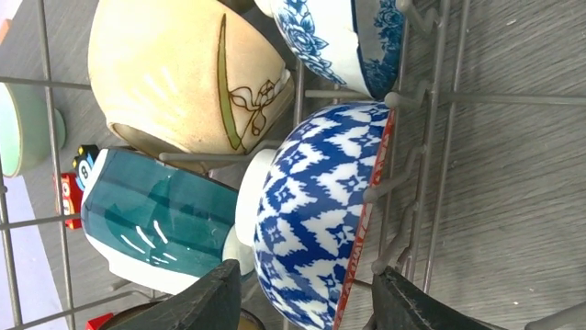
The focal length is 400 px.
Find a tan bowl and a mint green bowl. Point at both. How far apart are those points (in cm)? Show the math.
Tan bowl: pixel (193, 86), depth ~ 18.7 cm
Mint green bowl: pixel (19, 105), depth ~ 44.0 cm
Gap in the image plane ~ 28.1 cm
Depth gap = 44.0 - 18.7 = 25.3 cm
Distance = sqrt(gap in the image plane**2 + depth gap**2) = sqrt(28.1**2 + 25.3**2) = 37.8 cm
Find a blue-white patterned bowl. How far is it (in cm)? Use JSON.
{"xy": [342, 34], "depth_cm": 13.7}
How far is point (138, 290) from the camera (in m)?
0.471
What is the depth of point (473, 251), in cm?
23.2
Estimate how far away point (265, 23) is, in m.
0.211
